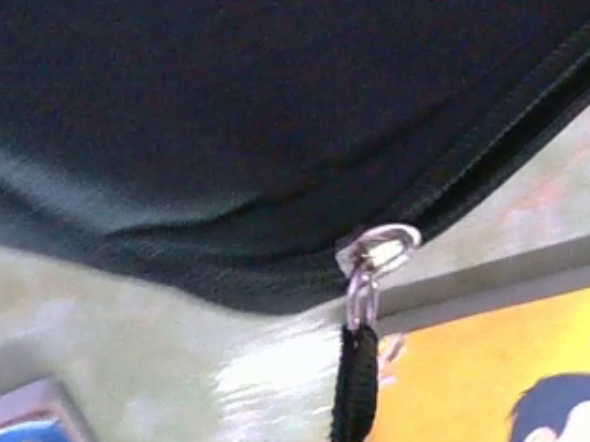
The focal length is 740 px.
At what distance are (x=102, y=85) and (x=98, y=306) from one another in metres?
0.07

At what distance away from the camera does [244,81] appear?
18.0 centimetres

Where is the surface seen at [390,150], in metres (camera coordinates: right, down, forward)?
(0.024, -0.018, 0.186)

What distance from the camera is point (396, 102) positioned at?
0.18 m

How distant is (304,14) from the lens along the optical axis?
0.18 metres

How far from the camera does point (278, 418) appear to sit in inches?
8.97

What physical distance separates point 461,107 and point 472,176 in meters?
0.02

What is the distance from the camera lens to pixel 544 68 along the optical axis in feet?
0.61

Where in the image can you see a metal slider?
(379, 253)

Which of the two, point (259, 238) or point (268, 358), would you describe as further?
point (268, 358)

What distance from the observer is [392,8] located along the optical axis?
18.0cm

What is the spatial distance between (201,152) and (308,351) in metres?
0.07

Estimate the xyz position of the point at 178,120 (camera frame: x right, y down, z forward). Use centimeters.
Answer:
(-2.8, -2.4, 17.8)

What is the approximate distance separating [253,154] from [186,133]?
1.7 centimetres

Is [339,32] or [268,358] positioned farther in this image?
[268,358]

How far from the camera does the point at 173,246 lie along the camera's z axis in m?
0.18

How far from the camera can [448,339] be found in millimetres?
211
